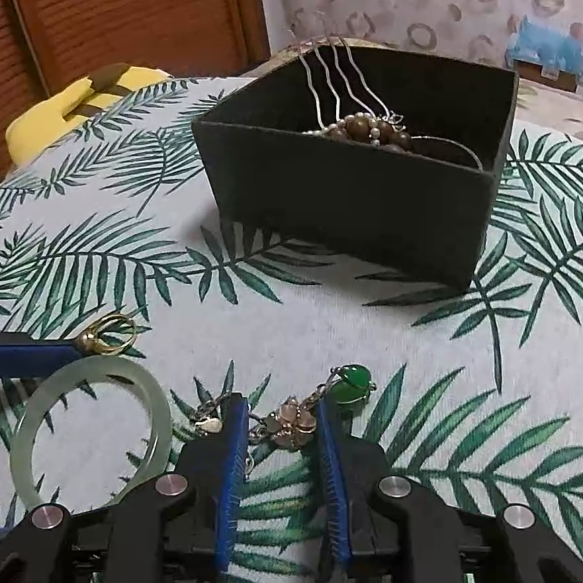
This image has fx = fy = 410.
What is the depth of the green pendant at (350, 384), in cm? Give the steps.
Real size: about 1.5 cm
Edge pixels: (328, 392), (371, 377)
Size in the image = sqrt((371 - 328)^2 + (392 - 377)^2) = 46 px
Depth = focal length * real size / size in the image = 410 * 1.5 / 46 = 13.4 cm
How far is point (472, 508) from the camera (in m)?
0.102
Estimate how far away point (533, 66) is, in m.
1.270
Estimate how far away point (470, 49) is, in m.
1.523
